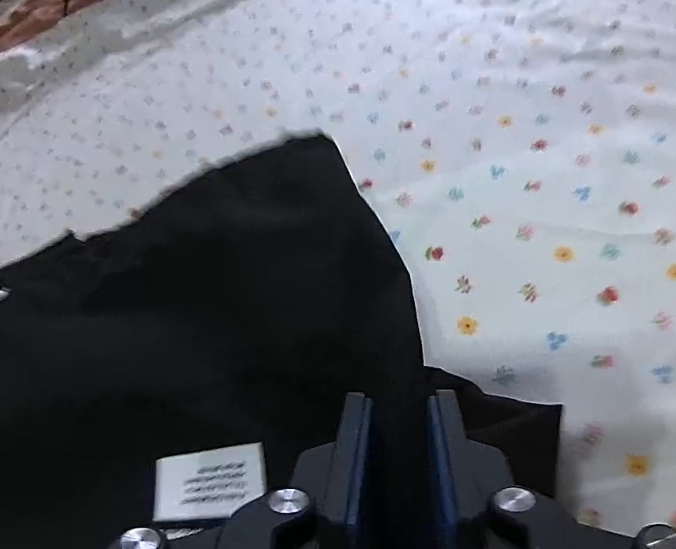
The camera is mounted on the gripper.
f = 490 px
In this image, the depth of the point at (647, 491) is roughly 11.8 cm.
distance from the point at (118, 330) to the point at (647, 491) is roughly 19.4 cm
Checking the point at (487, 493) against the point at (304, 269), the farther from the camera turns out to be the point at (304, 269).
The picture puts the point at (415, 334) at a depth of 15.0 cm.
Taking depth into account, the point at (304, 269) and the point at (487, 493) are 10.2 cm apart.
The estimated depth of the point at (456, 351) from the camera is 16.9 cm.
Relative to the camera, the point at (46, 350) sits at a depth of 17.5 cm.
